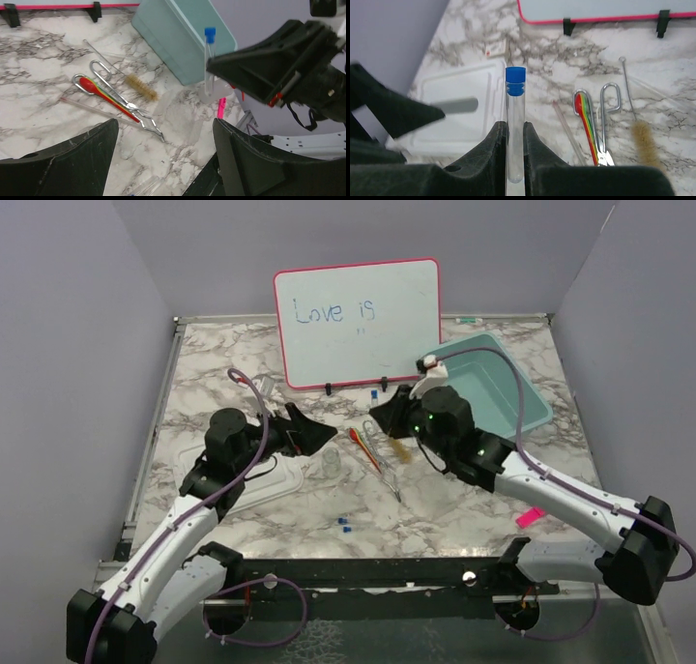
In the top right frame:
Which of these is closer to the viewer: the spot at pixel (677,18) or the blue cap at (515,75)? the blue cap at (515,75)
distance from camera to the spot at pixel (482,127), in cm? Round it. 44 centimeters
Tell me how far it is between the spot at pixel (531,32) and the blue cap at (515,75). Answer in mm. 362 millimeters
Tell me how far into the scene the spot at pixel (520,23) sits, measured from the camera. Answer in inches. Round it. 19 inches
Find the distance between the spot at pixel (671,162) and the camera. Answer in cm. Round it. 28 centimeters
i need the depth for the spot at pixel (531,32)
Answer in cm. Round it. 47 centimeters
